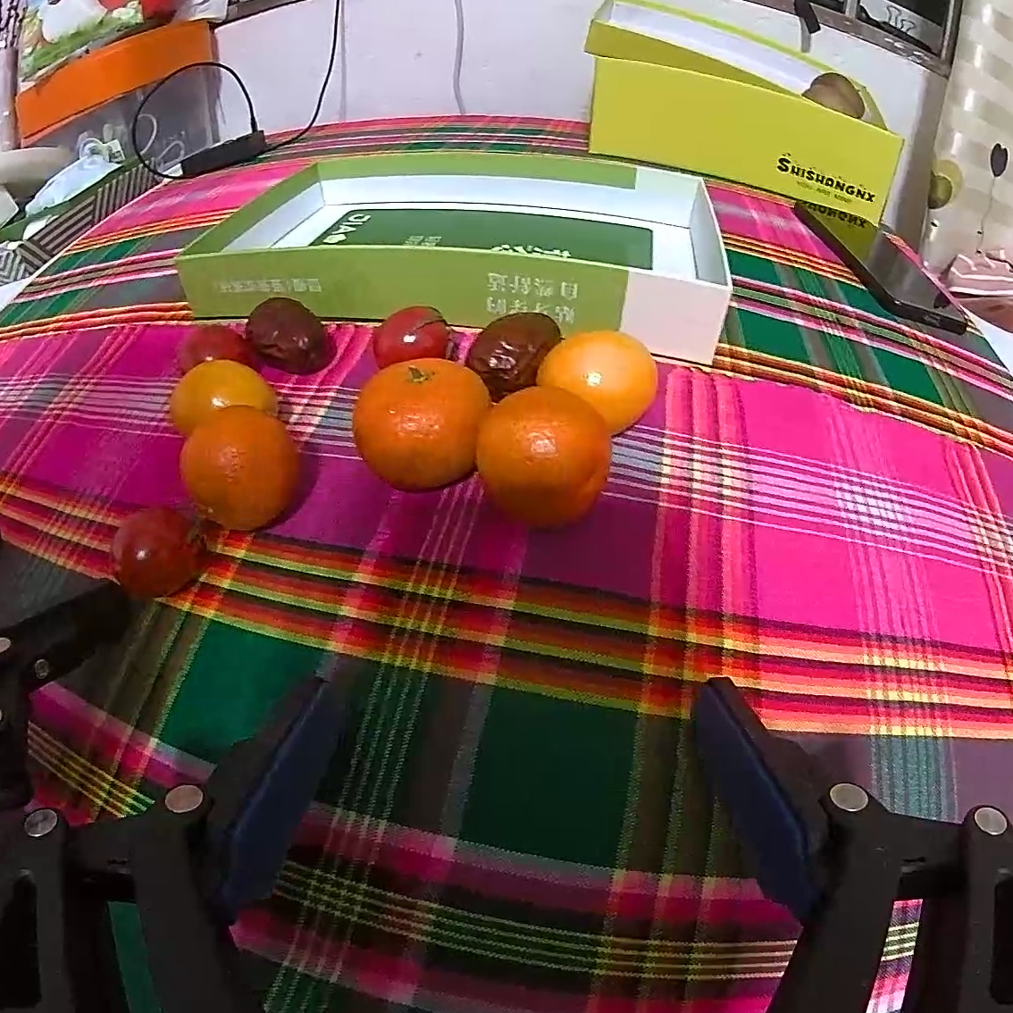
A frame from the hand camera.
> Where would the phone land, top or bottom, once the image is given a quarter-turn counterclockwise?
top
> Is the yellow box at <694, 93> closer to the image's left edge than to its right edge?
no
> Suppose a robot labels objects in order along a horizontal pass, and the orange at <546, 447> gets a later label than the phone. Did it start at the left or right?
right
